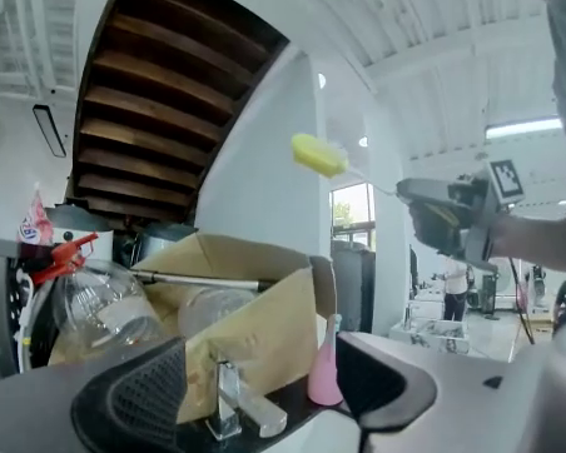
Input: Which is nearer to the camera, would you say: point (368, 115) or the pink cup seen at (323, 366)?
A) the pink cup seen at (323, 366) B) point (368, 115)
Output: A
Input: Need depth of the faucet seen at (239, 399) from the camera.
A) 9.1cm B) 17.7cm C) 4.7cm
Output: B
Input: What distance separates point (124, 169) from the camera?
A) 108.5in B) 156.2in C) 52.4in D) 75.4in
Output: C
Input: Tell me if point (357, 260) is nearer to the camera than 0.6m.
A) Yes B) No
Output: B
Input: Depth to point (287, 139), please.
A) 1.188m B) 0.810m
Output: A
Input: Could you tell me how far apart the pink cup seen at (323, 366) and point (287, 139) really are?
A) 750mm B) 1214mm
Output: B
